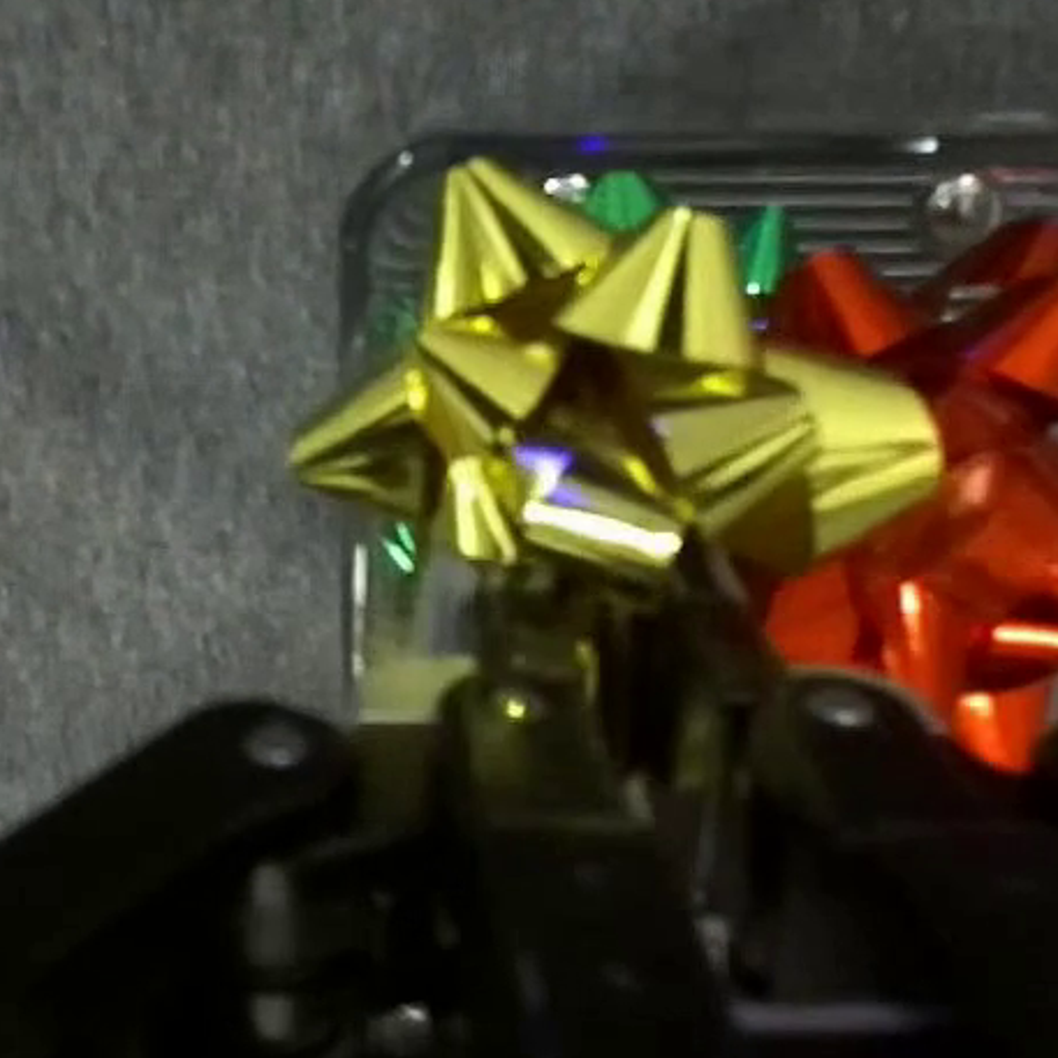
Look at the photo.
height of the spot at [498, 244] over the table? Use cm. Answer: 7.6
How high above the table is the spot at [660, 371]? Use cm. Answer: 8.7
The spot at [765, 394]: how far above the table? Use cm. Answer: 8.6
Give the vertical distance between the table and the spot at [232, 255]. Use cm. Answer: 0.0
